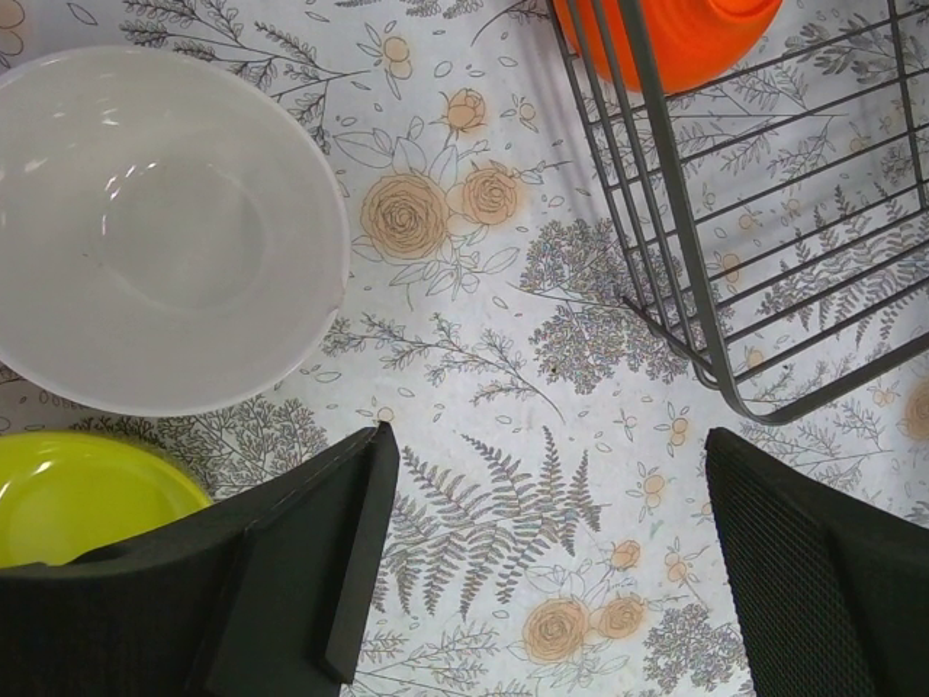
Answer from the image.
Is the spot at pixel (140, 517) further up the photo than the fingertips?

no

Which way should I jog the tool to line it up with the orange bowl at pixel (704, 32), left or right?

right

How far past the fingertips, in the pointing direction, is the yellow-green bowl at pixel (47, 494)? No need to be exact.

3 centimeters

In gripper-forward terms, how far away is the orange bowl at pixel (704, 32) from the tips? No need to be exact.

16 centimeters

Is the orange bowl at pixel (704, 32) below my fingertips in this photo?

no

